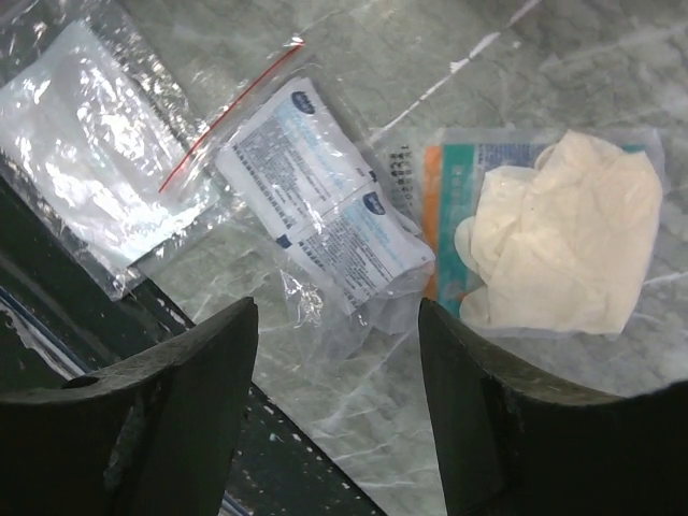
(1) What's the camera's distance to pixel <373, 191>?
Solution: around 17.3 centimeters
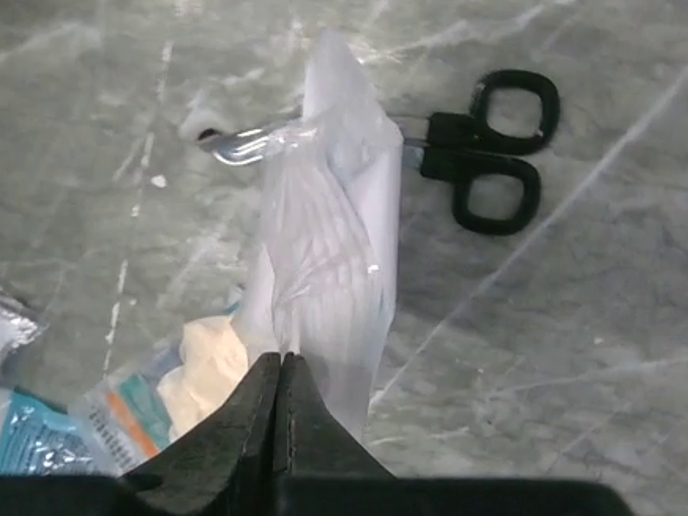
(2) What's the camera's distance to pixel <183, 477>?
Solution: around 7.3 centimeters
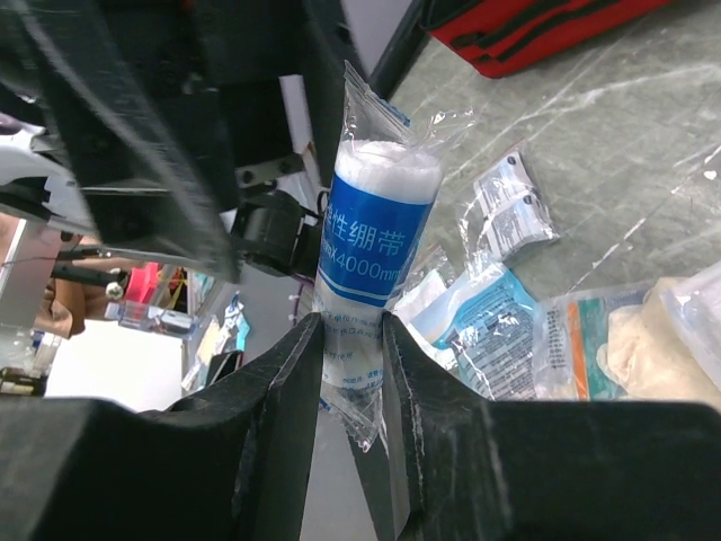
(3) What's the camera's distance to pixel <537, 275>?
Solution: around 34.5 centimeters
